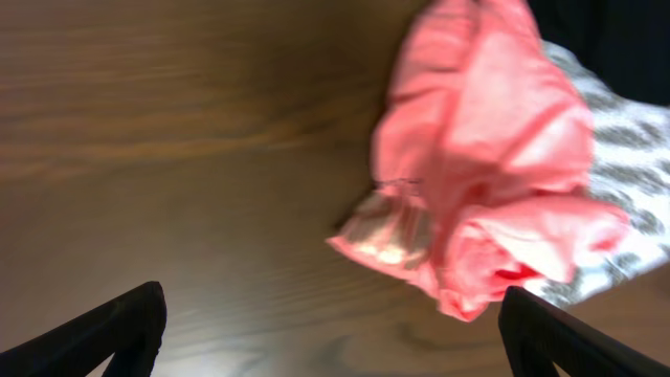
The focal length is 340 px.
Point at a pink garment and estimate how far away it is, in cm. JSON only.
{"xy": [477, 221], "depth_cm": 22.2}
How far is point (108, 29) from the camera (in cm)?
30.0
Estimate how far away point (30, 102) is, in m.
0.282
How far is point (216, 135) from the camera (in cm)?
30.9
